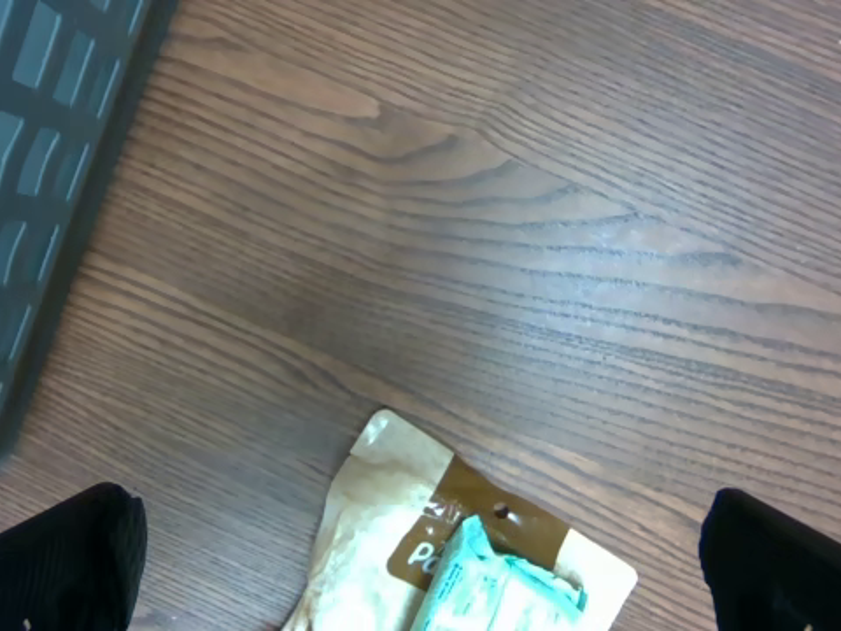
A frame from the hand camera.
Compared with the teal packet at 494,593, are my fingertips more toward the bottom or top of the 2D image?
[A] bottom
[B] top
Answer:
[B]
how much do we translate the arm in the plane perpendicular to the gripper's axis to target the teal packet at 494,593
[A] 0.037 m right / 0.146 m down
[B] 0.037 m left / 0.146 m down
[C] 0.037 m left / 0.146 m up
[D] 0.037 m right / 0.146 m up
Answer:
[A]
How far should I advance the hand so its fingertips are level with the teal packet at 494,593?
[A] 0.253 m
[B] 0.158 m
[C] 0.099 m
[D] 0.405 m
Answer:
[C]
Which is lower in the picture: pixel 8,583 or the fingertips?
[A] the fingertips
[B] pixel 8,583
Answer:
[B]
